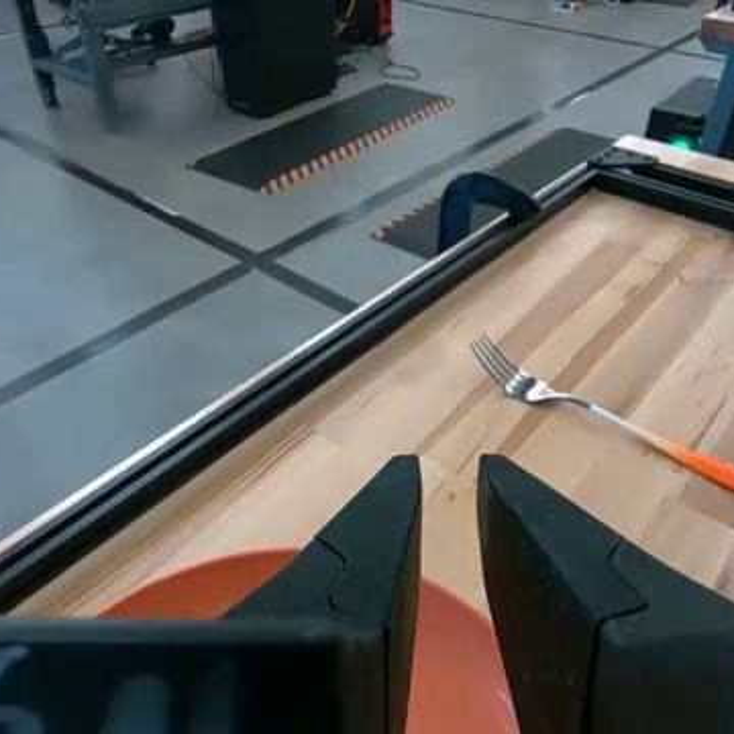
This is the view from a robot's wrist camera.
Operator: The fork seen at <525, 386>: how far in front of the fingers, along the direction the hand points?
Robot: 13.7 inches
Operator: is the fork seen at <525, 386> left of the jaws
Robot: no
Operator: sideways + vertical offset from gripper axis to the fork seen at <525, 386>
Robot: right by 3.2 inches, down by 4.6 inches
